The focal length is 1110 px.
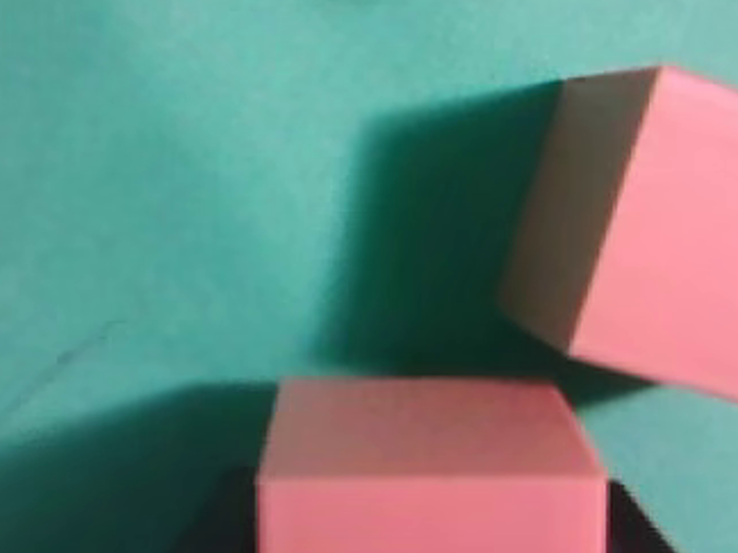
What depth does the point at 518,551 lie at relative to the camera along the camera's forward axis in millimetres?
96

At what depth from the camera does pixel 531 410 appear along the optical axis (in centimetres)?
11.5

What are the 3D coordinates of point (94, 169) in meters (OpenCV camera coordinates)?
(-0.031, -0.012, 0.129)

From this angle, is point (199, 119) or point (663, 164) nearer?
point (663, 164)

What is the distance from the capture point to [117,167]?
12.9 centimetres

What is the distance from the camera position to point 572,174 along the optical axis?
0.121 meters

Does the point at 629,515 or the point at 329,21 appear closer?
the point at 629,515

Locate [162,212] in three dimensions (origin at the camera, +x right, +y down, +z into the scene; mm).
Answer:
(-24, -7, 130)

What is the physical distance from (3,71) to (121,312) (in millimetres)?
30

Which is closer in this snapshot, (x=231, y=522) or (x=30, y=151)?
(x=231, y=522)

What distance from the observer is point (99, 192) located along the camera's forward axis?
0.423 ft

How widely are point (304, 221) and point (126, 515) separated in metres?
0.040

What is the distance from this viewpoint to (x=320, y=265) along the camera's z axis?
0.133 metres

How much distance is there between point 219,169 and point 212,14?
0.018 meters

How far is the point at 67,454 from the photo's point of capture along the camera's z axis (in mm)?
133

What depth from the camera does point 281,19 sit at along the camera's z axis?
0.129m

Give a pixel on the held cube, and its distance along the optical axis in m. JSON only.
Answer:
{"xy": [427, 506], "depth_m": 0.095}

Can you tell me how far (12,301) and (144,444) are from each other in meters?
0.022
